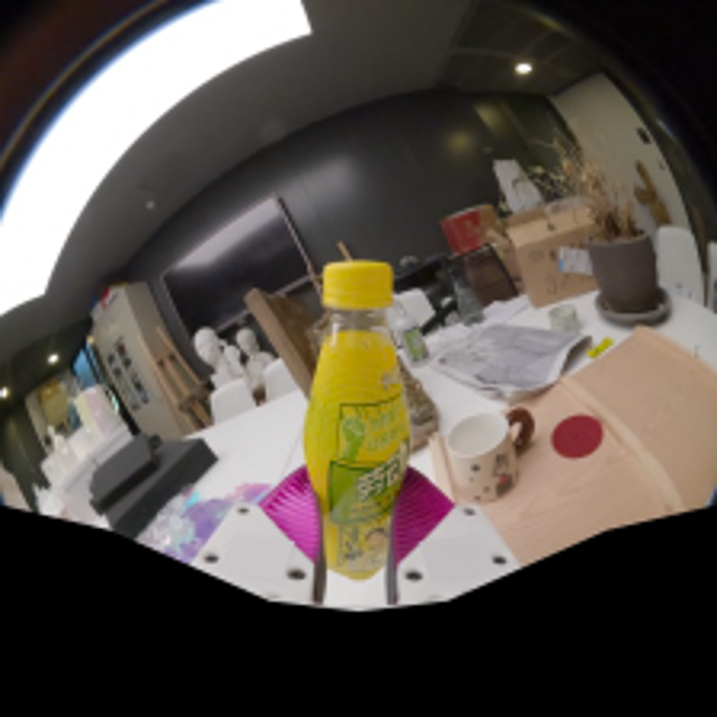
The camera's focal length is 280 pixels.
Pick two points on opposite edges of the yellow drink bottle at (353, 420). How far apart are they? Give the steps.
Real span ≈ 4.1 cm
Opposite edges: (305, 420), (408, 420)
Apparent span = 408 − 305 = 103 px
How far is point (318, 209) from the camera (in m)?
2.237
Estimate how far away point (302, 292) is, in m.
2.452
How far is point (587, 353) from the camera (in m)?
0.448
